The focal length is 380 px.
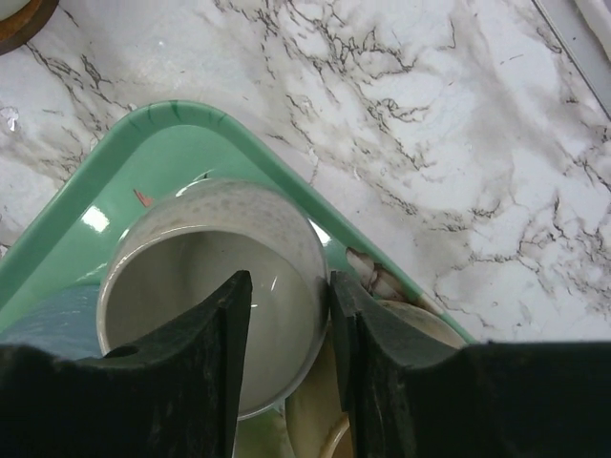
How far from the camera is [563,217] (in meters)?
0.243

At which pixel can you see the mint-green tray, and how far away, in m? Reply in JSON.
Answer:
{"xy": [181, 129], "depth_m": 0.197}

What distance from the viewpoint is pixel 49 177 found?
0.647ft

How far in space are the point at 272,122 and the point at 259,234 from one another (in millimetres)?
99

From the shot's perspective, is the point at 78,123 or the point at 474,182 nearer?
the point at 78,123

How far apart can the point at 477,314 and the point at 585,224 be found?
0.304 ft

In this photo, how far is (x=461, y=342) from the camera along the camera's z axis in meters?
0.182

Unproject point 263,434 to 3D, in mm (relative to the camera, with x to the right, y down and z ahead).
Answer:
(-26, 121, 221)

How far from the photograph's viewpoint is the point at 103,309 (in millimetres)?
123

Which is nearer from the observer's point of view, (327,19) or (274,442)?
(327,19)

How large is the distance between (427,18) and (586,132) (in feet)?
0.409

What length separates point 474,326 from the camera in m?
0.254

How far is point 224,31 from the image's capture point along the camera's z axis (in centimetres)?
19.2

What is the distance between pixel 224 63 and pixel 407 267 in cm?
15.9

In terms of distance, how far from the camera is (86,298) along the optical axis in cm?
19.0

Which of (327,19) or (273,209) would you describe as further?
(327,19)

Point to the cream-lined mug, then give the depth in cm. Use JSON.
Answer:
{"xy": [173, 277], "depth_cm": 16.4}

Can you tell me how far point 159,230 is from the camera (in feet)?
0.415

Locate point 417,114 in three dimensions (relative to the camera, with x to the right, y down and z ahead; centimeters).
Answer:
(6.3, -6.7, 21.5)
